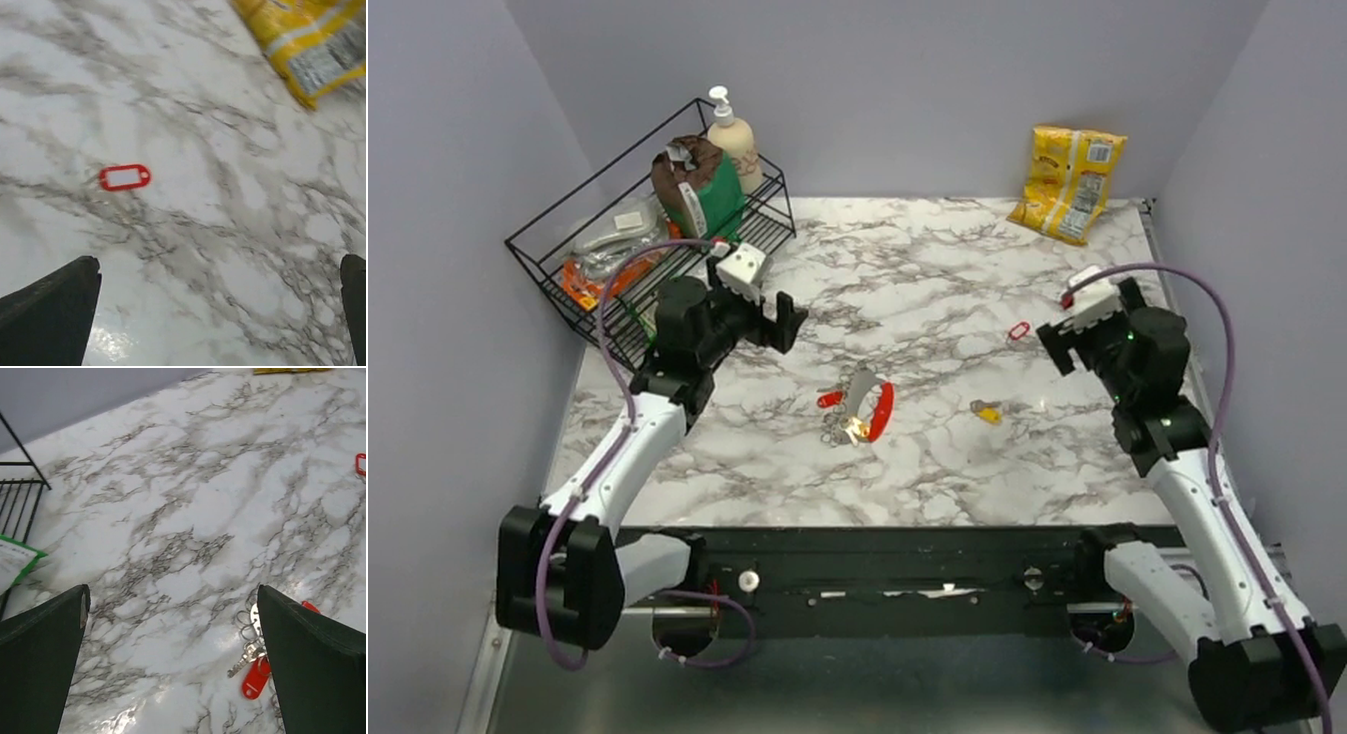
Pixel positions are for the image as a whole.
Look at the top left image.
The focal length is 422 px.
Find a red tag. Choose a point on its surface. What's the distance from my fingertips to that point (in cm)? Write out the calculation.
Where the fingertips would meet: at (217, 266), depth: about 14.9 cm
Red tag: at (124, 175), depth: about 37.8 cm
Ahead = object depth - fingertip depth = 37.8 - 14.9 = 22.9 cm
Right of the fingertips: about -9.3 cm
Down from the fingertips: about -5.1 cm
Straight-line distance = sqrt(ahead^2 + right^2 + down^2) = sqrt(22.9^2 + (-9.3)^2 + (-5.1)^2) = 25.2 cm
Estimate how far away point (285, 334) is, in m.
0.42
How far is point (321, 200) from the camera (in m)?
0.50
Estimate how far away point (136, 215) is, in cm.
37.5
